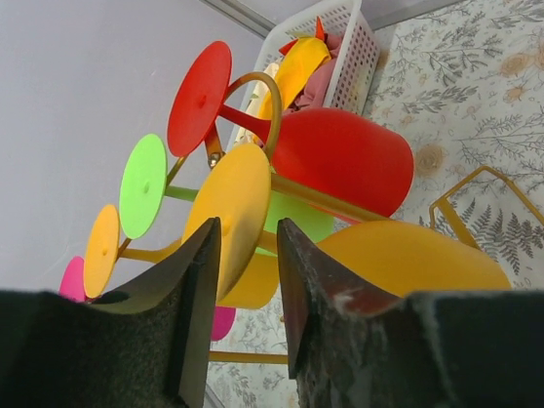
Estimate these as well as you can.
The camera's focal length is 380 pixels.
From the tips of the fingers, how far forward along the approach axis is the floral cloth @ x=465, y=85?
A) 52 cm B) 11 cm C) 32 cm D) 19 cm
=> C
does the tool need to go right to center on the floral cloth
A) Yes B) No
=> A
